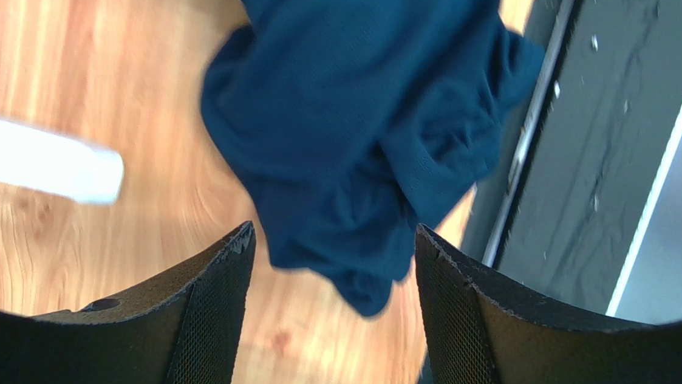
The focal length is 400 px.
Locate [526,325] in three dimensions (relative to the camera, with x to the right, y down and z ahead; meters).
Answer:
(0.030, 0.021, 0.063)

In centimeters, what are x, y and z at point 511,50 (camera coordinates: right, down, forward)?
(10.7, -8.9, 24.8)

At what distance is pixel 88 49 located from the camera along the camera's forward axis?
0.210 m

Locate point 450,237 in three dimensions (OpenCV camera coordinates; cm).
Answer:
(8.1, 3.3, 29.2)

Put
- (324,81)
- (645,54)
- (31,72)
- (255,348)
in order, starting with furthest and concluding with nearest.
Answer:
(645,54), (255,348), (31,72), (324,81)

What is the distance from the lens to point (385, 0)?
0.594ft

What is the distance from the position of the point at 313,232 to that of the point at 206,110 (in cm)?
9.1

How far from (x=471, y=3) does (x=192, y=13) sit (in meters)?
0.154

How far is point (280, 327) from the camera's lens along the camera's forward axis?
0.273 meters

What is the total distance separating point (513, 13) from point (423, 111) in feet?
0.406

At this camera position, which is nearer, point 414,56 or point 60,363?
point 60,363

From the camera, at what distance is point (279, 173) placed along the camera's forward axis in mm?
211

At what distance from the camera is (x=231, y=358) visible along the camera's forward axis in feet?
0.385

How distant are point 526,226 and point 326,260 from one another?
0.551 feet

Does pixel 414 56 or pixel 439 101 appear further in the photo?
pixel 439 101

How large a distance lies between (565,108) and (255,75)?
232 millimetres

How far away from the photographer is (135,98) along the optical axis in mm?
221

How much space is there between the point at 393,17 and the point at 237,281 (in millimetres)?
139

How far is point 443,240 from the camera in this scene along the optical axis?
12.6 cm

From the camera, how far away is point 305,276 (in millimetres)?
270

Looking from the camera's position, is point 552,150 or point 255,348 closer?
point 255,348

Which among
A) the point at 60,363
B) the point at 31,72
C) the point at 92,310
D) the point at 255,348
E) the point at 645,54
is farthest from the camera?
the point at 645,54

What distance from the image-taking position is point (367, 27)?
0.180m
